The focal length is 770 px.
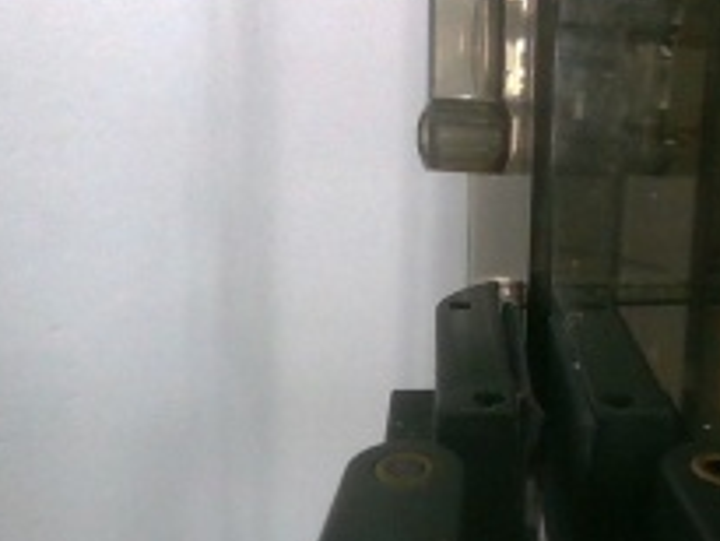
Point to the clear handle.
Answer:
[465, 36]

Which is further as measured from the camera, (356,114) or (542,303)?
(356,114)

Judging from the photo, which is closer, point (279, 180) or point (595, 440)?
point (595, 440)

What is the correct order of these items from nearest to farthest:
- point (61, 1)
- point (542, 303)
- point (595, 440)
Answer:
point (595, 440) < point (542, 303) < point (61, 1)

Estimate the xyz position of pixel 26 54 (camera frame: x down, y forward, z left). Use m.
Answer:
(-0.047, 0.180, 0.073)

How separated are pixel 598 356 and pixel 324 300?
0.116 meters

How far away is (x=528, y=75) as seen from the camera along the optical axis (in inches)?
3.99

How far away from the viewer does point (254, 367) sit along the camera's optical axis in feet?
0.635

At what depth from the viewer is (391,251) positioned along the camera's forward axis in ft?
0.642

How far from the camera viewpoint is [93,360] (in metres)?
0.188

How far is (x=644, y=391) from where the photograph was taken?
0.249 feet

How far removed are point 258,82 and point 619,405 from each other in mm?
135

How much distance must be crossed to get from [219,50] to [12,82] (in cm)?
4.5

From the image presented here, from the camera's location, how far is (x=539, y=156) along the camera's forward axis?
4.05 inches

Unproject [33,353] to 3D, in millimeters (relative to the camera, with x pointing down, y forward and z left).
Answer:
(20, 186, 75)

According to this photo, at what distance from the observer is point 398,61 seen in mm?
191

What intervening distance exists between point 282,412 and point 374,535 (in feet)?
0.448

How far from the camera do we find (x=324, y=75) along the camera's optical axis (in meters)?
0.189
